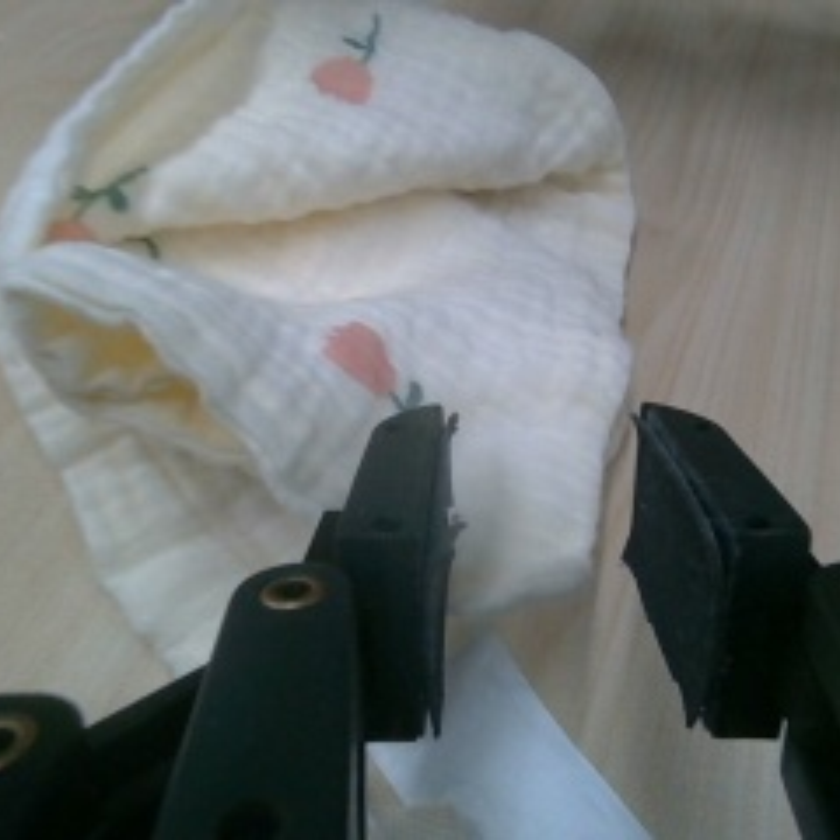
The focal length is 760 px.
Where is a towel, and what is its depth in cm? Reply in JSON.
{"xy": [306, 243], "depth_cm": 16.9}
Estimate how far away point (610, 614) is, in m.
0.150
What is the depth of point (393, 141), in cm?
16.8
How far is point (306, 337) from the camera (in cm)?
12.7
